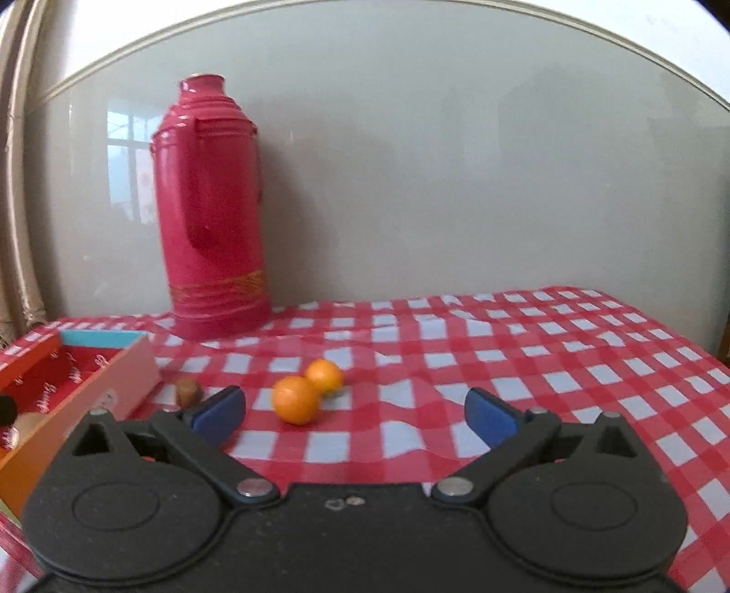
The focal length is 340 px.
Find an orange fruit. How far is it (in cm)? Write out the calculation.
Position in the image: (295, 396)
Opposite edges: (271, 400), (319, 400)
Apparent size = 319 - 271 = 48 px
True size: about 3.6 cm
Depth = focal length * true size / apparent size = 340 * 3.6 / 48 = 25.5 cm
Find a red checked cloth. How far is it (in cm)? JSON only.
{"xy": [576, 353], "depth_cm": 31.5}
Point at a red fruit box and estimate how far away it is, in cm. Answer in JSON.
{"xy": [69, 373], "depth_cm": 31.1}
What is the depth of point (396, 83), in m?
0.440
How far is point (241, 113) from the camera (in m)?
0.368
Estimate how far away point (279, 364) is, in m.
0.346
